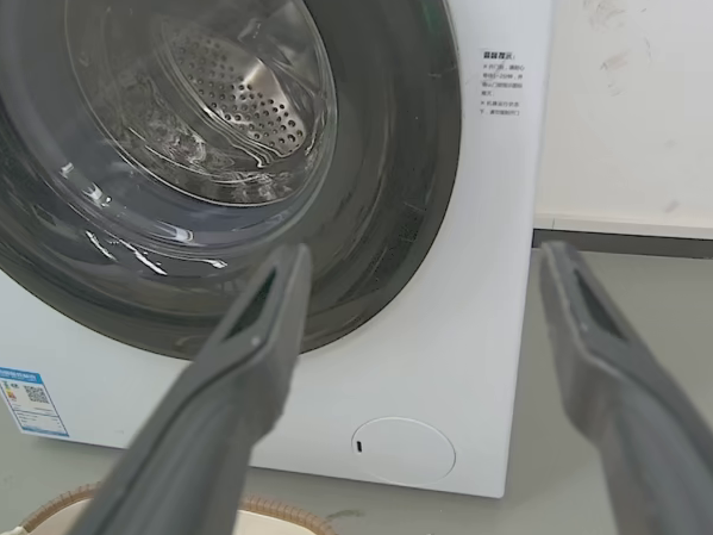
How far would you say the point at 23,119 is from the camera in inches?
21.45

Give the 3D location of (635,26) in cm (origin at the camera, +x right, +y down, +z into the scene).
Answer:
(44.0, -38.3, 87.1)

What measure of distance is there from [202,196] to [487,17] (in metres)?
0.336

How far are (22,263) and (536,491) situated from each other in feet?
1.988

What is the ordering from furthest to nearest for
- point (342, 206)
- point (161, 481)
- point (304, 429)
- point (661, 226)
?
point (661, 226) → point (304, 429) → point (342, 206) → point (161, 481)

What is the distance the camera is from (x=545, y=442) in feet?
2.482

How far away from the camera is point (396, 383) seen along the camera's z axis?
595 mm

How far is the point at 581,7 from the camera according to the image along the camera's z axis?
2.876 ft

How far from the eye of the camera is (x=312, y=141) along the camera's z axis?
528 millimetres

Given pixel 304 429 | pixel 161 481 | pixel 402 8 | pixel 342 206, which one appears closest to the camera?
pixel 161 481

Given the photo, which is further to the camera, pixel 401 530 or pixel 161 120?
pixel 401 530

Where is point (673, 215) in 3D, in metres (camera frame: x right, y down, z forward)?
(0.580, -0.096, 1.027)

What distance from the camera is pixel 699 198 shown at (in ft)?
3.273

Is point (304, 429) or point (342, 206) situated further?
point (304, 429)

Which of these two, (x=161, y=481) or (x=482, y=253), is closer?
(x=161, y=481)

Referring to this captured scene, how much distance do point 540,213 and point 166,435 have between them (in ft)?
3.558

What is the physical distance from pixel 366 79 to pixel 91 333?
0.434 metres

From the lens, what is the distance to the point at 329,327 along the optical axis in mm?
518

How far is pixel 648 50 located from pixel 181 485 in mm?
1022

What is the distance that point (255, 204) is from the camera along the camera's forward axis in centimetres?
57.4

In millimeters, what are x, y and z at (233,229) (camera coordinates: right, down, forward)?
(-116, -37, 568)

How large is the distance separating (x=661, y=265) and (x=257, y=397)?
113.4cm

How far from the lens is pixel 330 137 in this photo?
46.8 centimetres
